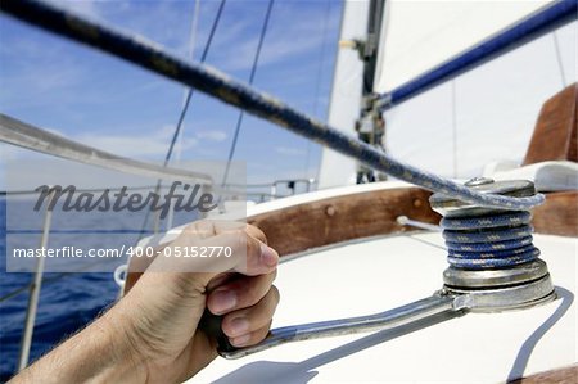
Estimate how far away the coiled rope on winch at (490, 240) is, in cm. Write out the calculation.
Endpoints: (445, 244), (532, 236)
Physical size ≈ 10.9 cm
Size in the image = √((532 - 445)² + (244 - 236)²) = 87 px
Focal length ≈ 510 px
Depth = focal length × physical size / size in the image = 510 × 10.9 / 87 = 63.9 cm
